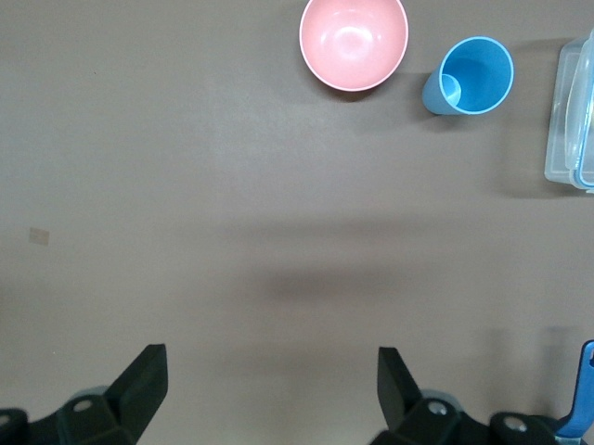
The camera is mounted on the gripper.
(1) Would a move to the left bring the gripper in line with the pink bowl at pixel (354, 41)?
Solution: No.
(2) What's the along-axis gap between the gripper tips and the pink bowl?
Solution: 349mm from the fingertips.
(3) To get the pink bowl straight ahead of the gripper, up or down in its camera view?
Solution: Up.
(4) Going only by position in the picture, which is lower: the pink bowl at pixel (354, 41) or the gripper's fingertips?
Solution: The gripper's fingertips are lower in the picture.
